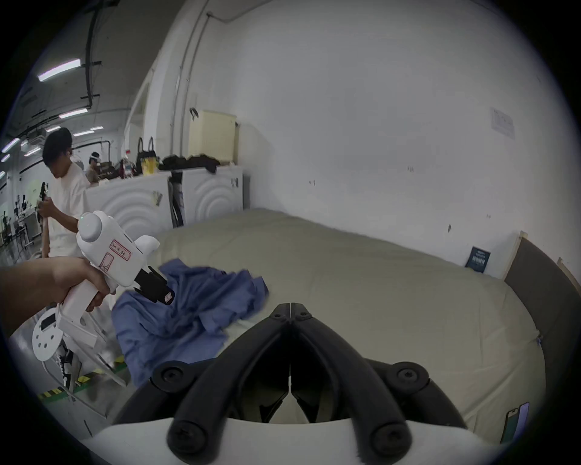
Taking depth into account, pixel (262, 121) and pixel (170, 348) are 5 feet apart.
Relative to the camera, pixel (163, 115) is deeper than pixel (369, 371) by 4 feet.
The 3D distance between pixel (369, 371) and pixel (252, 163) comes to 5 feet.
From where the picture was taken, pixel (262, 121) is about 4 feet away.
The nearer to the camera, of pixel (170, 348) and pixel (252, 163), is pixel (170, 348).
